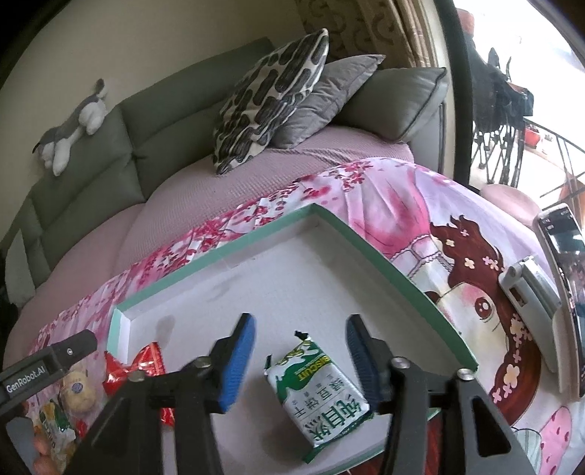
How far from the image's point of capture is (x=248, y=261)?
25.7 centimetres

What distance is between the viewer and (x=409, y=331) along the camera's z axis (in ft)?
0.464

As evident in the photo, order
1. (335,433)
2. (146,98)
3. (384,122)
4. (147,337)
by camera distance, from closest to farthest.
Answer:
(335,433), (147,337), (384,122), (146,98)

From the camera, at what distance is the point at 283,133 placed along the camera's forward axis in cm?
49.8

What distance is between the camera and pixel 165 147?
2.562 ft

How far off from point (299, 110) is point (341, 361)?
52.1cm

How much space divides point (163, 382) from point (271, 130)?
51.2cm

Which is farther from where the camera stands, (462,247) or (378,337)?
(462,247)

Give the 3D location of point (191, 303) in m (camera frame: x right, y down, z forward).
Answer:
(-0.112, 0.071, 0.229)

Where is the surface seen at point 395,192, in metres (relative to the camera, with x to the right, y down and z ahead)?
(0.137, -0.062, 0.282)

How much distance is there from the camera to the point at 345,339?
15.5 centimetres

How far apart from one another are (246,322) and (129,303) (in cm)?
22.8

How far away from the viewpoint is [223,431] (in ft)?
0.382

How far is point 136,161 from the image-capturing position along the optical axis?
79.1 cm

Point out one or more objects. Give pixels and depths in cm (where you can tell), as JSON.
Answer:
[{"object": "plush toy", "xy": [74, 126]}, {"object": "red snack packet", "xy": [145, 363], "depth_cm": 13.5}, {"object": "green-and-white biscuit packet", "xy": [317, 391], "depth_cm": 10.9}, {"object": "stand", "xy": [535, 312]}]

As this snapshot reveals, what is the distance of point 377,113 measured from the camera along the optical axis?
0.480m

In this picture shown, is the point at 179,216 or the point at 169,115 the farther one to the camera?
the point at 169,115

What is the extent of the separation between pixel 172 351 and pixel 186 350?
20mm
